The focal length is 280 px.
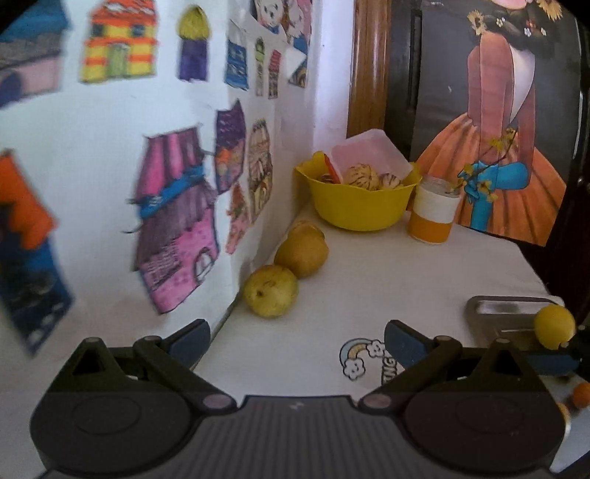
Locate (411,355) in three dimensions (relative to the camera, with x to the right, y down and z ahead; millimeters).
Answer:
(48, 42, 102)

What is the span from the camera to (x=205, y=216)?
0.179 m

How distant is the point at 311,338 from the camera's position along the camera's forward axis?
0.255m

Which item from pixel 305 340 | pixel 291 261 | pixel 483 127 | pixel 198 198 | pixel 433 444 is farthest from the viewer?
pixel 483 127

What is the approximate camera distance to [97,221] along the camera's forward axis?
9.9 cm

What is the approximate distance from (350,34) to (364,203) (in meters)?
0.367

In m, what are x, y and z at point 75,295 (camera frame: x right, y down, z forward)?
(-0.100, 0.018, 0.093)

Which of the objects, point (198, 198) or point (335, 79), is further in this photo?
point (335, 79)

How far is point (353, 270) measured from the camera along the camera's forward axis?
35.9 centimetres

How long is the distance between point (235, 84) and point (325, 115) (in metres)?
0.389

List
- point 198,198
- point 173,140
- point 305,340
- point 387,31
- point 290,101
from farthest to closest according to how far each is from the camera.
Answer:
point 387,31 → point 290,101 → point 305,340 → point 198,198 → point 173,140

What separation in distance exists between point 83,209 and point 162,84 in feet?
0.240

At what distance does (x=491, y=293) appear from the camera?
323 mm

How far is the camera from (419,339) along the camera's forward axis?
100 mm

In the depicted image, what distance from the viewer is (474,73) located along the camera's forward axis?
510mm

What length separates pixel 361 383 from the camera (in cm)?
21.2

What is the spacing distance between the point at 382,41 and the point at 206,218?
504 millimetres

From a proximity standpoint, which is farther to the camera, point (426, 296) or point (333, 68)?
point (333, 68)

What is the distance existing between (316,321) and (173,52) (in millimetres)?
260

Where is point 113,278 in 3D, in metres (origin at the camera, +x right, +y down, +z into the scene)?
(-0.092, 0.012, 0.115)

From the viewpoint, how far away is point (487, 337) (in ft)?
0.817

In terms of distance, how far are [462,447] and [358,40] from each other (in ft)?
1.952

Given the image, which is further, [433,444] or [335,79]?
[335,79]
